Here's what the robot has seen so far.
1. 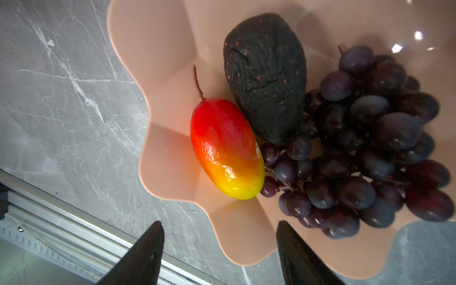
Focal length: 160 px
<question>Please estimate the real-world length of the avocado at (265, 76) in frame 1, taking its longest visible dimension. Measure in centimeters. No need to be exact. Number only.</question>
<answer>8</answer>
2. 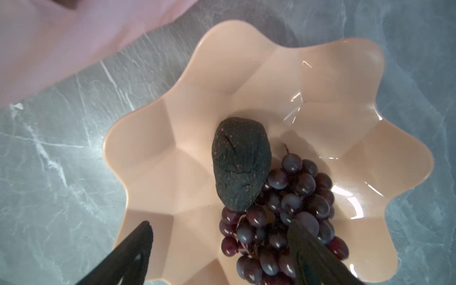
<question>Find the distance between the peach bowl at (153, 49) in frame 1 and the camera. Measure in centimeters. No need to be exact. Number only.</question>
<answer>10</answer>
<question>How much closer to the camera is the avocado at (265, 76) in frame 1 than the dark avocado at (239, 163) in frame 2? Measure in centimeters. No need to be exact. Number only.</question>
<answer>3</answer>
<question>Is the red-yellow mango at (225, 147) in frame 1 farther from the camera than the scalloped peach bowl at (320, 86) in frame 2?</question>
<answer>no</answer>
